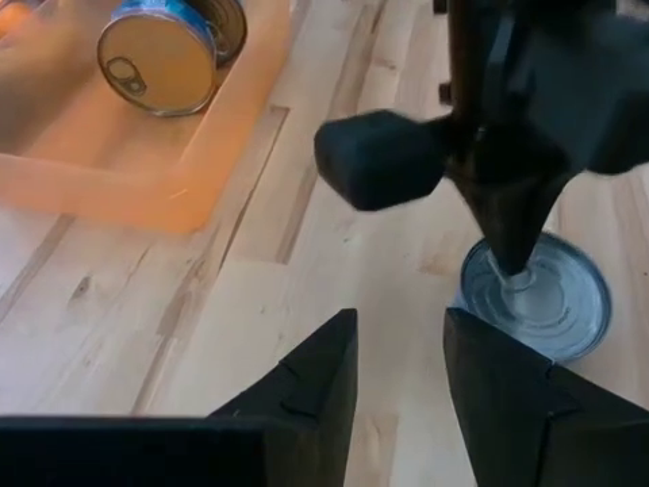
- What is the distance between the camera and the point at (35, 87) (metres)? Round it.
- 0.38 m
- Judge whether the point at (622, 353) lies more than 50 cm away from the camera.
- No
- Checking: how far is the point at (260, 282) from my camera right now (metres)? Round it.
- 0.29 m
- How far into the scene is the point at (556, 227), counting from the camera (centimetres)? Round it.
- 30 cm
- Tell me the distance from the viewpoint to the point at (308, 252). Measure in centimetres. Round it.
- 30 cm
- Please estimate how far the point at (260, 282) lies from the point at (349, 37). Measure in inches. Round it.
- 11 in
